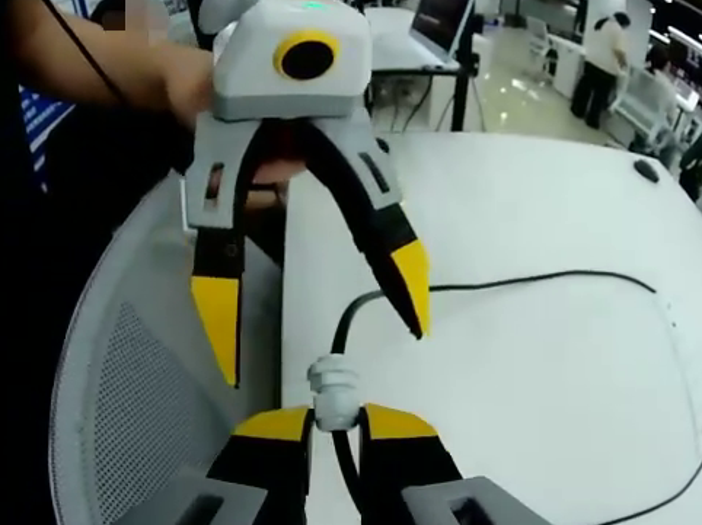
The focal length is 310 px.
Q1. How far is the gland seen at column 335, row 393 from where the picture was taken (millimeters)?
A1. 117

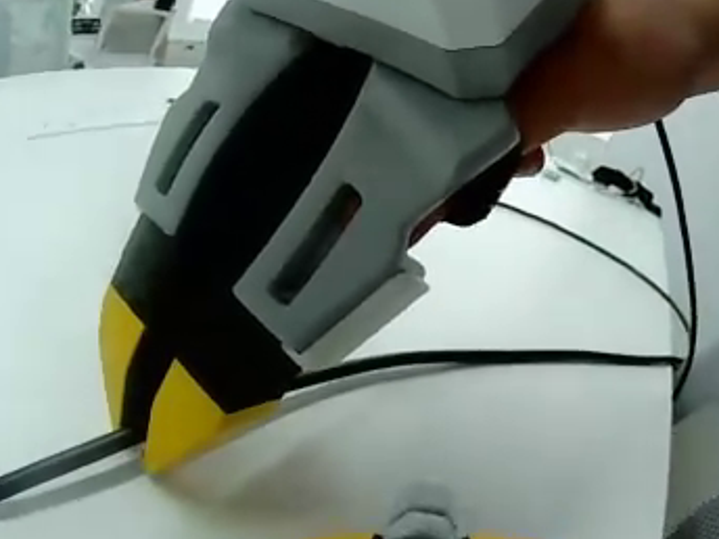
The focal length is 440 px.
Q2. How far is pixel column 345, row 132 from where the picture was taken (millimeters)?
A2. 85

